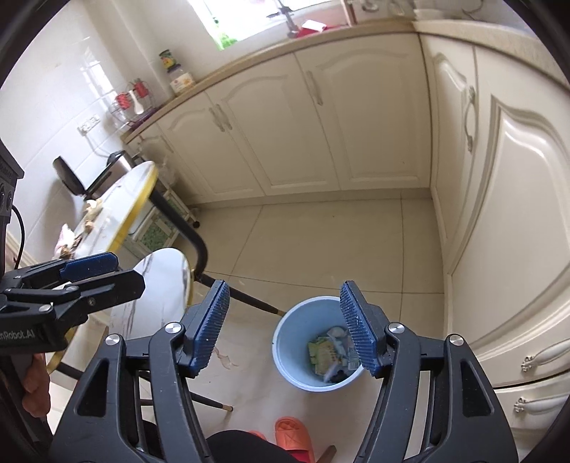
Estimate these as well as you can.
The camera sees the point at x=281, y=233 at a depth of 1067mm.
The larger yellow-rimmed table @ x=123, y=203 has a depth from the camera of 276mm.
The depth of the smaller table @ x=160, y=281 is 480mm.
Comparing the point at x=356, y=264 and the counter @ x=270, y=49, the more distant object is the point at x=356, y=264.
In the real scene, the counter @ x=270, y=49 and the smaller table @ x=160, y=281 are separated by 765mm, point to point.
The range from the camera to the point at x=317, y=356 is 594mm.
